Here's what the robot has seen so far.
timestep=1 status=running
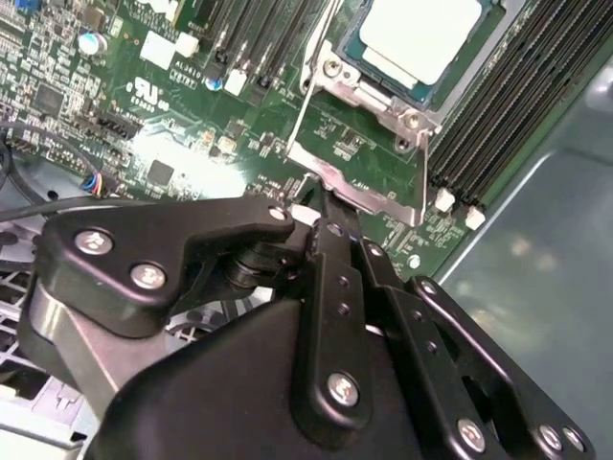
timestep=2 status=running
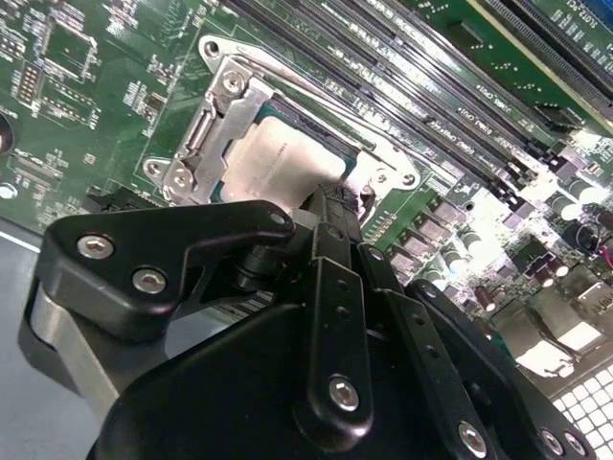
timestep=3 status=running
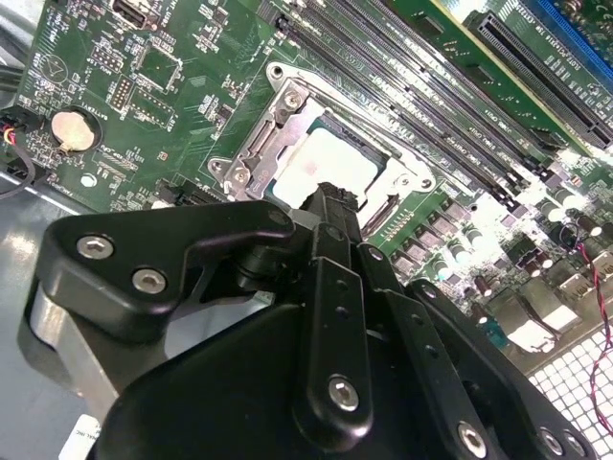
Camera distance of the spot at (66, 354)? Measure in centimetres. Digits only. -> 7
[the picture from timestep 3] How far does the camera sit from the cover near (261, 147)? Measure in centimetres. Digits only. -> 18
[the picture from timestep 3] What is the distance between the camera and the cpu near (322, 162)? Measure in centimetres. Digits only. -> 19
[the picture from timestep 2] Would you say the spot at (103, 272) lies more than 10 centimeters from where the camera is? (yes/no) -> no
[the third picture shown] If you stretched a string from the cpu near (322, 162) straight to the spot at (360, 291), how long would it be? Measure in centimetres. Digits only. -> 10
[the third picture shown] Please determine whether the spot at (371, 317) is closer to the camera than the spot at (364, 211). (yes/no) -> yes
